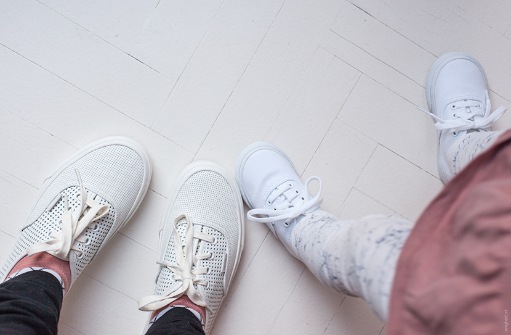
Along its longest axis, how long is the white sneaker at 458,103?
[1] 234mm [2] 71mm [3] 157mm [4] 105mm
[3] 157mm
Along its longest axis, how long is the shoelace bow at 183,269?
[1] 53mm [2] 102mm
[2] 102mm
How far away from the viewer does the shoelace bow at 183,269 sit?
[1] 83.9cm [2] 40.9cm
[2] 40.9cm
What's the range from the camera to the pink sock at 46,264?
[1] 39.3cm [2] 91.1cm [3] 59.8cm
[1] 39.3cm
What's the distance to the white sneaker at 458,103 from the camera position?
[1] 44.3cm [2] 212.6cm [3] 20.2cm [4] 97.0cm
[1] 44.3cm
